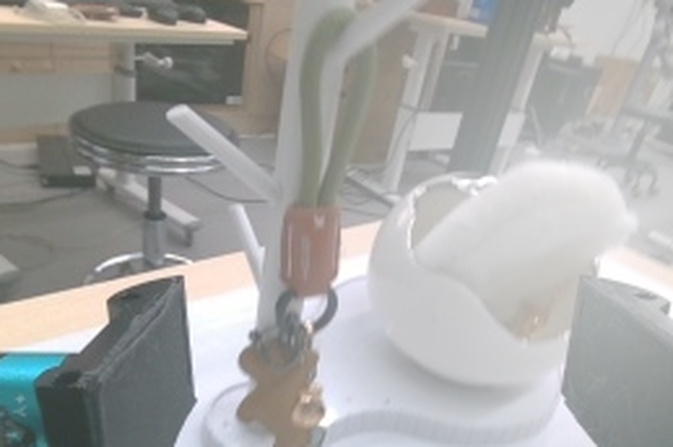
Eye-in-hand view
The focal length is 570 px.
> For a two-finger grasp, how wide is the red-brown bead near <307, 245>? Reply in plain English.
Edge to edge, the red-brown bead near <307, 245> spans 22 millimeters.
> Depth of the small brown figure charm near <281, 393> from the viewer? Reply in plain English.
Along the camera's viewing axis, the small brown figure charm near <281, 393> is 249 millimeters out.
